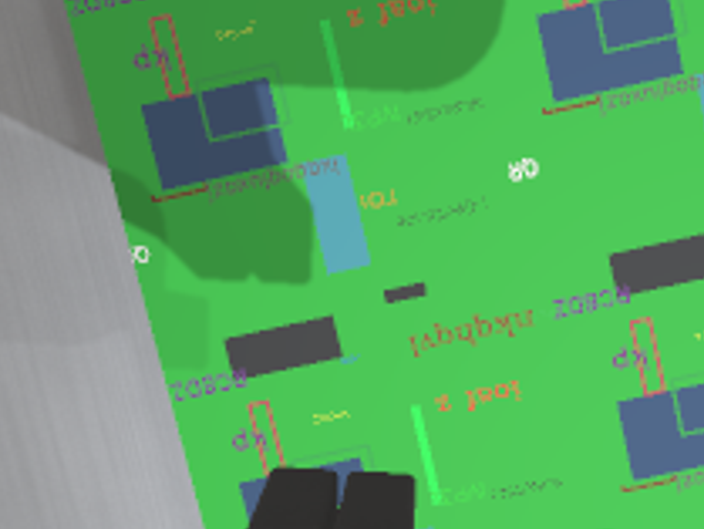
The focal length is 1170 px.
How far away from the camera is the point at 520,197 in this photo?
209mm

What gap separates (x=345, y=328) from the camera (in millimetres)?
216

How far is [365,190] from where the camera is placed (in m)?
0.21

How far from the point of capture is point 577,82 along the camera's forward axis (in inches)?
8.04

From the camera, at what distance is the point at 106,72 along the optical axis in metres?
0.21

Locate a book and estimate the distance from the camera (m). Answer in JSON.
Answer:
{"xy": [648, 220], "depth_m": 0.208}

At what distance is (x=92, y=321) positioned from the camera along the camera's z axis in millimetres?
239

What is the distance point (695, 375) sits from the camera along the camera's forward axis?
212 mm
